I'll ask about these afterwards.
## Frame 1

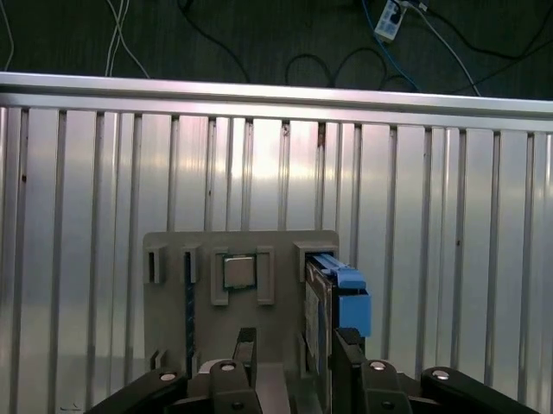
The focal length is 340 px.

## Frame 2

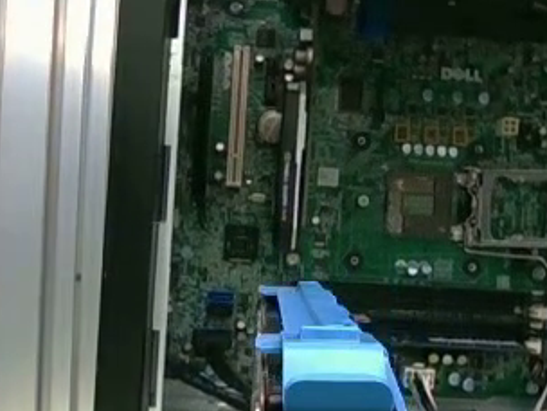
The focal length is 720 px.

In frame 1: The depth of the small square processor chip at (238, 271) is 0.353 metres.
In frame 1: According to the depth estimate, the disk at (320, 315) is 0.247 metres from the camera.
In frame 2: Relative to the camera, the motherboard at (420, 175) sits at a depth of 0.449 metres.
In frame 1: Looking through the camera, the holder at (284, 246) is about 0.364 metres away.
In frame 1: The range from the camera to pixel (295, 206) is 0.374 metres.
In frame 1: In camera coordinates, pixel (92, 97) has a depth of 0.365 metres.
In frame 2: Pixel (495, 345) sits 0.441 metres from the camera.
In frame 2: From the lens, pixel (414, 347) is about 0.437 metres away.
